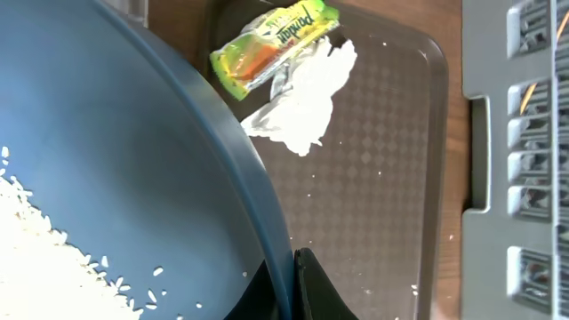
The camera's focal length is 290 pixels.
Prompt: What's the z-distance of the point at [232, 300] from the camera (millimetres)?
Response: The point at [232, 300] sits 115mm from the camera.

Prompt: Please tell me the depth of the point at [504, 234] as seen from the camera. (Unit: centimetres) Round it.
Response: The estimated depth of the point at [504, 234] from the camera is 34cm.

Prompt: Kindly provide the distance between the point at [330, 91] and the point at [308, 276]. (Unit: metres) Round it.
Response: The estimated distance from the point at [308, 276] to the point at [330, 91] is 0.25m.

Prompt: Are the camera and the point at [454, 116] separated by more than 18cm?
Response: Yes.

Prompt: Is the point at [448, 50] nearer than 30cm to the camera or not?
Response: No.

